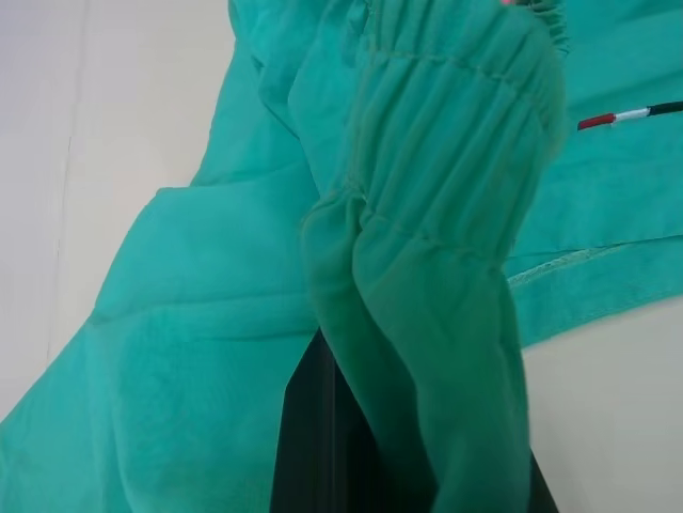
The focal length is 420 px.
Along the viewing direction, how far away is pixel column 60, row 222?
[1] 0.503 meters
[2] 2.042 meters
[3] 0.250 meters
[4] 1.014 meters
3

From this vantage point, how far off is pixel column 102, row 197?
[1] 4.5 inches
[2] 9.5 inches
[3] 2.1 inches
2

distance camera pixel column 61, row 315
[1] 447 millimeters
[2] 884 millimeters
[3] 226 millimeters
3

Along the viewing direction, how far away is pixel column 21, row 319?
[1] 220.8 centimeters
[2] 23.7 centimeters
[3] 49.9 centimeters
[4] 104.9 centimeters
2

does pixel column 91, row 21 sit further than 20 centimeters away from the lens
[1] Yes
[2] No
1

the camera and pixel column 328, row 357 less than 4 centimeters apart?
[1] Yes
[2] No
2

